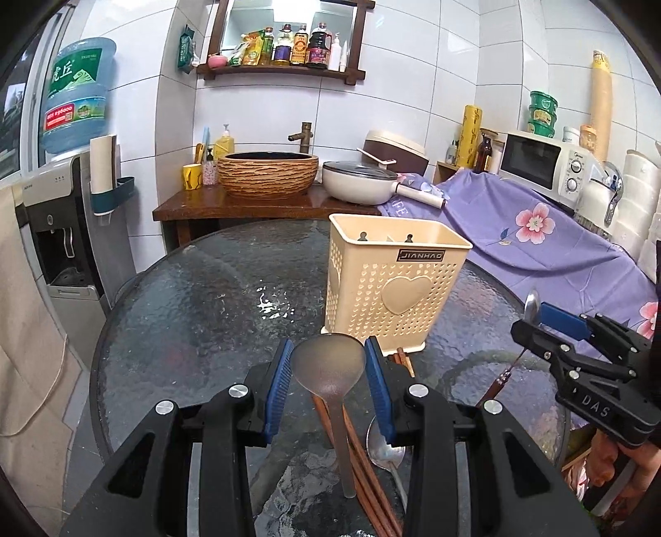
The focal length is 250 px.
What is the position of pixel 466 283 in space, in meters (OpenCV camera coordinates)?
(0.294, 0.011, 0.492)

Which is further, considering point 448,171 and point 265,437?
point 448,171

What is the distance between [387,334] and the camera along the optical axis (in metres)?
0.280

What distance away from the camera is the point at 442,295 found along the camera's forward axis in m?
0.265

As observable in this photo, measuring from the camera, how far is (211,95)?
85.7 centimetres

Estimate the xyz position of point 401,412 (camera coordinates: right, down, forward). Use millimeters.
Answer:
(22, 41, 68)

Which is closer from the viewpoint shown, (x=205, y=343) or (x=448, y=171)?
(x=205, y=343)

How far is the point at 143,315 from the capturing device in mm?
300

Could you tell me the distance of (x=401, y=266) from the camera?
226 mm

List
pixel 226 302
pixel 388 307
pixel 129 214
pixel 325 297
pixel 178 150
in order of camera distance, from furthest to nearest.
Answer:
pixel 178 150, pixel 129 214, pixel 325 297, pixel 226 302, pixel 388 307

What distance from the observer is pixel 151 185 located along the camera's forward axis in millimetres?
686

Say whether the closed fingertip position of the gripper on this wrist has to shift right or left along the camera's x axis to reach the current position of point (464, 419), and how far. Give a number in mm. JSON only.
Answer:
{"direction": "right", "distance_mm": 42}

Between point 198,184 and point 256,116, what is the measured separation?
41.4 cm

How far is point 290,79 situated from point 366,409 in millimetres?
1265

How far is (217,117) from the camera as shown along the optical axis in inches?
36.51

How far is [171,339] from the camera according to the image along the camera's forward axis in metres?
0.276

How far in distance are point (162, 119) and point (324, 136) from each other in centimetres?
74.1

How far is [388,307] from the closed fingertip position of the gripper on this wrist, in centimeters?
13.6

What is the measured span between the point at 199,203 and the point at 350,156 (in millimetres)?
762

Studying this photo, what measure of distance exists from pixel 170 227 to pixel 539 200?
1.378 metres

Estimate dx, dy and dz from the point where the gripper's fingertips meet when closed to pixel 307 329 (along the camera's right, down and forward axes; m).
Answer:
(-0.030, 0.033, 0.203)

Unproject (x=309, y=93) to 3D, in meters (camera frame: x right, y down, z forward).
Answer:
(-0.097, -0.860, 0.954)

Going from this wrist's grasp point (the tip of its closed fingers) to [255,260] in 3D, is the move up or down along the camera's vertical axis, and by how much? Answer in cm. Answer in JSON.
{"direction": "up", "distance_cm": 6.8}

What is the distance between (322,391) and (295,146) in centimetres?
119.2

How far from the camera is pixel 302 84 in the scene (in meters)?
0.923

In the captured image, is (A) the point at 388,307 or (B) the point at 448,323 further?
(B) the point at 448,323

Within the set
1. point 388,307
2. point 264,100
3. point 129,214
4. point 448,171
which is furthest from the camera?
point 448,171
